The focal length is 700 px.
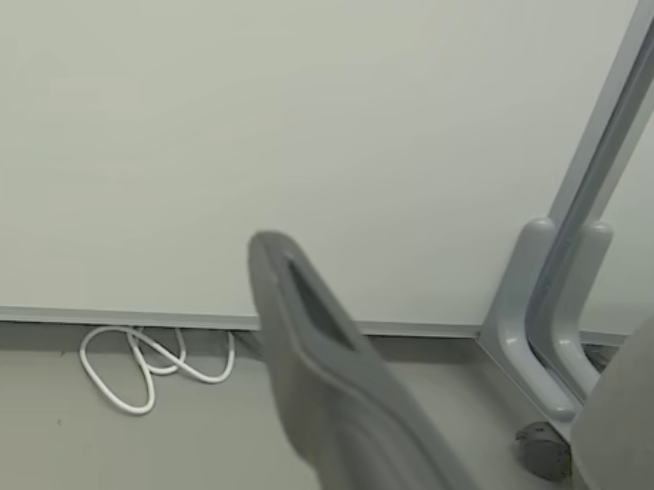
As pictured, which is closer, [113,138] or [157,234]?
[113,138]

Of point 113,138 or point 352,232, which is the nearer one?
point 113,138

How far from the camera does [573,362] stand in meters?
1.001

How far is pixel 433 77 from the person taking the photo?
2.609ft

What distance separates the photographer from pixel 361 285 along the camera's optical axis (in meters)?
0.915

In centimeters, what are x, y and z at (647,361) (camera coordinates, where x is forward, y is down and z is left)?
(69.5, 9.9, -26.9)

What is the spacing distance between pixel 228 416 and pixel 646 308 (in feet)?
1.974

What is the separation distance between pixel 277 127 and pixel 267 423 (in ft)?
1.154

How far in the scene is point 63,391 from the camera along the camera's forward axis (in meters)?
0.792

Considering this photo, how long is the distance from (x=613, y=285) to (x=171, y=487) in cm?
64.7

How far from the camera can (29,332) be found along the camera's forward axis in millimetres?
861

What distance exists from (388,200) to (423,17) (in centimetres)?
21.2

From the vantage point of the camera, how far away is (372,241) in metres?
0.884

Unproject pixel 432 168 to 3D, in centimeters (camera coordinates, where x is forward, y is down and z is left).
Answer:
(85.7, -8.9, -11.6)

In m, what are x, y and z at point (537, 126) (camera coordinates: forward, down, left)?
(0.870, -0.137, -0.232)

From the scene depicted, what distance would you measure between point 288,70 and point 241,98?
0.185 feet

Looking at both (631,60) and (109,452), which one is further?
(631,60)

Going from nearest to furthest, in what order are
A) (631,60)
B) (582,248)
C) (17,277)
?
(17,277)
(631,60)
(582,248)

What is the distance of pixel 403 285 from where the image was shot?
3.070 feet

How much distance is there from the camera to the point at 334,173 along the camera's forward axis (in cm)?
81.7

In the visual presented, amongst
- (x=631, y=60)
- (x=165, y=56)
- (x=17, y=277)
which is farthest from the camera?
(x=631, y=60)

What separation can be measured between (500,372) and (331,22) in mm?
577

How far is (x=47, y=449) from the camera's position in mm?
714
